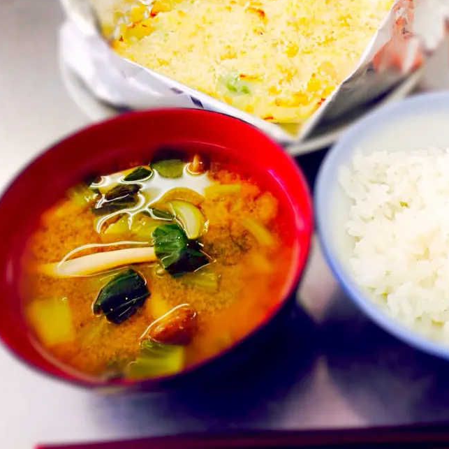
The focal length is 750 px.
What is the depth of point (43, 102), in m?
0.375
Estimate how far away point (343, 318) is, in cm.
30.0
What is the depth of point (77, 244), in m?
0.277
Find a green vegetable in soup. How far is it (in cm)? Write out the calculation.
Location: (121, 297)
Edges: (94, 313), (143, 278)
Apparent size = √((143 - 94)² + (313 - 278)²) = 60 px
True size ≈ 2.1 cm
Depth = focal length · true size / apparent size = 750 · 2.1 / 60 = 26.2 cm
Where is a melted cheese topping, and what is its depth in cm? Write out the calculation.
Location: (257, 44)
Edges: (112, 46), (368, 42)
Apparent size = √((368 - 112)² + (46 - 42)²) = 256 px
True size ≈ 12.6 cm
Depth = focal length · true size / apparent size = 750 · 12.6 / 256 = 36.9 cm
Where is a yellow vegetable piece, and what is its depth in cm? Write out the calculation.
Location: (52, 320)
Edges: (35, 299), (67, 341)
Apparent size = √((67 - 35)² + (341 - 299)²) = 53 px
True size ≈ 1.8 cm
Depth = focal length · true size / apparent size = 750 · 1.8 / 53 = 25.5 cm
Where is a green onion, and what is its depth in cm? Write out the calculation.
Location: (188, 218)
Edges: (174, 200), (201, 234)
Apparent size = √((201 - 174)² + (234 - 200)²) = 43 px
True size ≈ 1.6 cm
Depth = focal length · true size / apparent size = 750 · 1.6 / 43 = 27.9 cm
